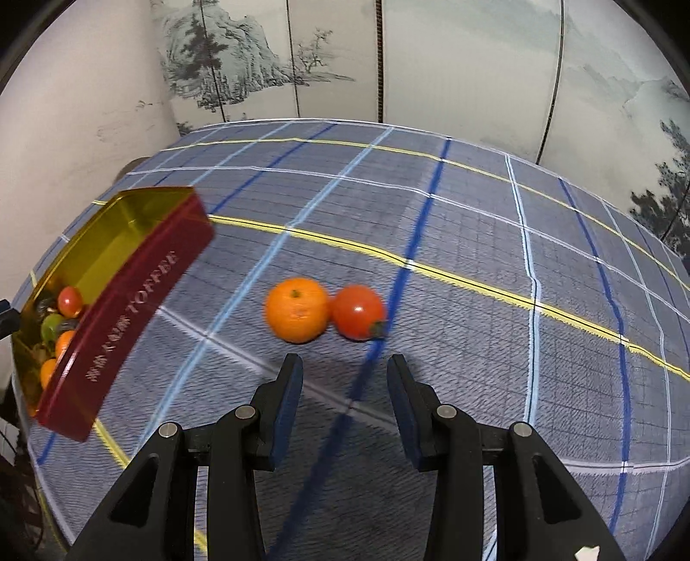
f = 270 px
| the tin compared to the blue plaid cloth, nearer | the tin |
| estimated width of the red tomato | 3.0 cm |
| spatial distance the tin located at x=129, y=311 to the red tomato located at x=357, y=311 | 16.2 cm |
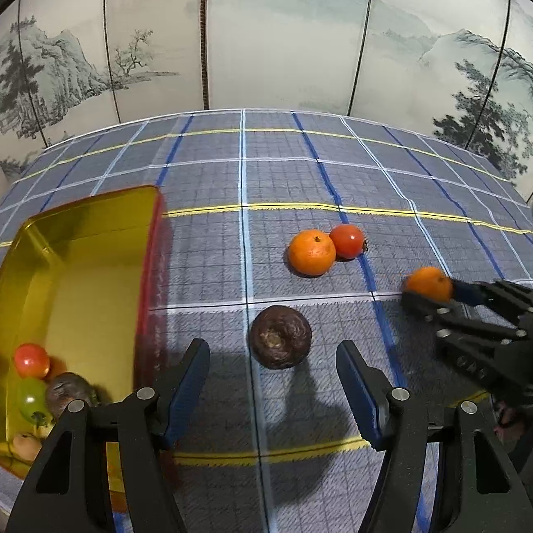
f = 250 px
| the red tomato compared to the dark brown fruit, nearer | the dark brown fruit |
| estimated width of the dark brown fruit | 4.0 cm |
| spatial distance the red tomato located at x=347, y=241 to the dark brown fruit located at x=281, y=336 | 10.1 cm |
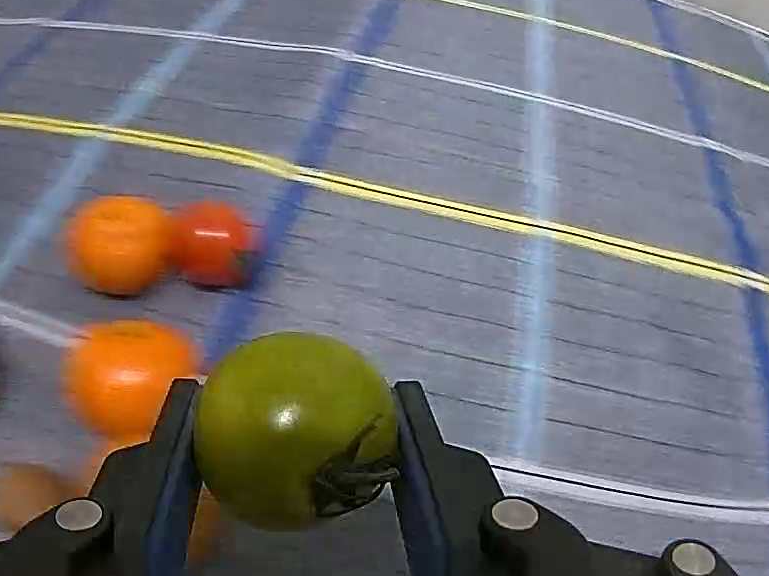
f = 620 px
| estimated width of the small red tomato | 3.0 cm |
